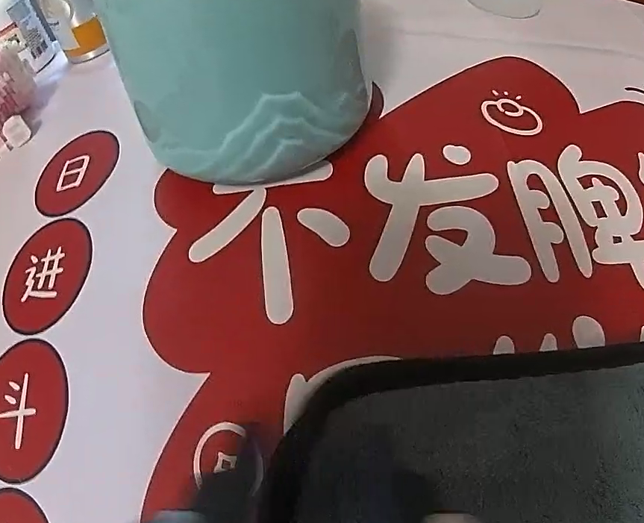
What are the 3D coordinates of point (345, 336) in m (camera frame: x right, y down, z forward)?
(0.008, 0.027, 0.164)

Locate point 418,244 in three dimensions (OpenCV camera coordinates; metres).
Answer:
(0.039, -0.007, 0.183)

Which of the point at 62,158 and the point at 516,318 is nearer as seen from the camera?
the point at 516,318

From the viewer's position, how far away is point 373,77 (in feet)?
0.80

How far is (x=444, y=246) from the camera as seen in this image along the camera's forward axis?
18.1 centimetres

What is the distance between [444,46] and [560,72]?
0.245 feet

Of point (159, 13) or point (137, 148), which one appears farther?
point (137, 148)

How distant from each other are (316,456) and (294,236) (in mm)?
90

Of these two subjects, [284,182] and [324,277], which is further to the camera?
[284,182]

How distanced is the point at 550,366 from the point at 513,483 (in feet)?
0.14

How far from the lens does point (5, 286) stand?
0.638ft

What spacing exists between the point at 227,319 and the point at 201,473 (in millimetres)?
59

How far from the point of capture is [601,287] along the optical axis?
0.17m

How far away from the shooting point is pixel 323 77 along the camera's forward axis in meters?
0.17

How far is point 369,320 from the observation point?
6.57 inches

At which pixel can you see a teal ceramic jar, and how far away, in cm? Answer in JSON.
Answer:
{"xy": [227, 39], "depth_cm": 14.2}

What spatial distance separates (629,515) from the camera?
0.11 metres

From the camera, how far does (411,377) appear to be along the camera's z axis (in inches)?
5.83

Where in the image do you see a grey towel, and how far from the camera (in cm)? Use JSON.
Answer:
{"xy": [607, 488], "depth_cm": 11.6}
